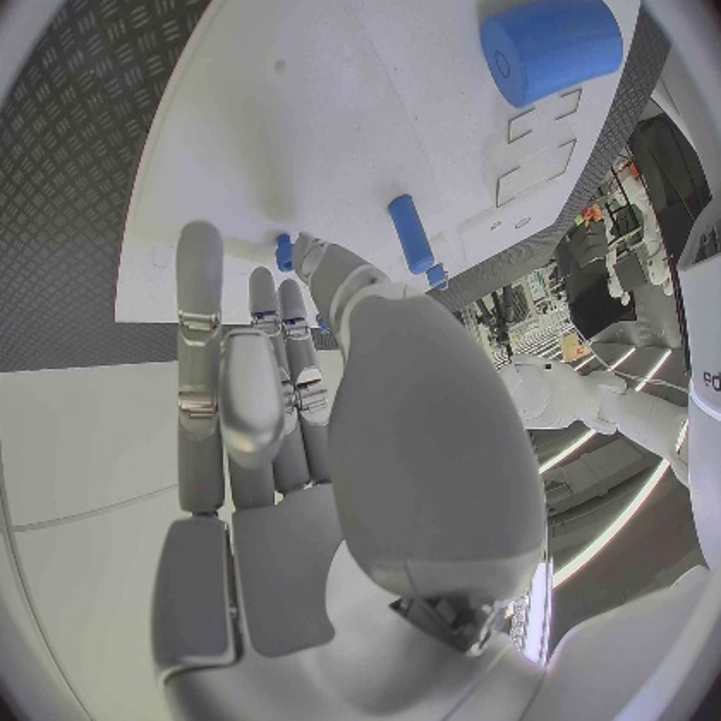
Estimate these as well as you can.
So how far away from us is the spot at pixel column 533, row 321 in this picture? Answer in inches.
About 76.6 in.

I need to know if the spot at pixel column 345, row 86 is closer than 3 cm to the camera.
No.

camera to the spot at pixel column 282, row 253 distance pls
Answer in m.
About 0.121 m.

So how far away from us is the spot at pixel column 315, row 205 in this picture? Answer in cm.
About 11.8 cm.

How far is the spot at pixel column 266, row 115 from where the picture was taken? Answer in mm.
About 63 mm.

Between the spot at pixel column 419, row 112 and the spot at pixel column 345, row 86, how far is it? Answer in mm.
About 39 mm.

